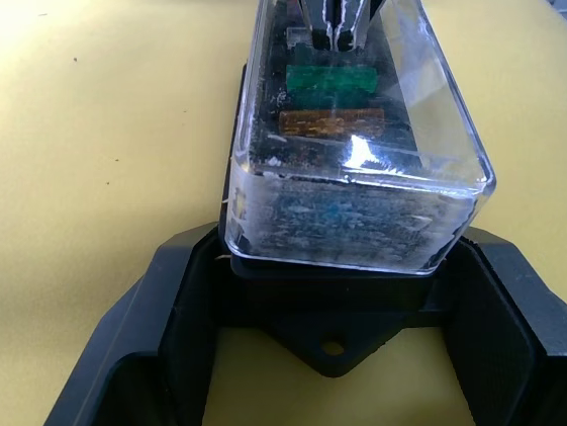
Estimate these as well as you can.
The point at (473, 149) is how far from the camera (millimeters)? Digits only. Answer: 64
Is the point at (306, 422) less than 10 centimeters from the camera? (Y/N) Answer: Y
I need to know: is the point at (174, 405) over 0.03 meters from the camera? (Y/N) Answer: Y
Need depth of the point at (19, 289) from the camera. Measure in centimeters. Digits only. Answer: 10
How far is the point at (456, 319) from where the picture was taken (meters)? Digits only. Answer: 0.08
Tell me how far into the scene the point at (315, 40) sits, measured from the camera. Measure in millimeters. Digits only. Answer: 80
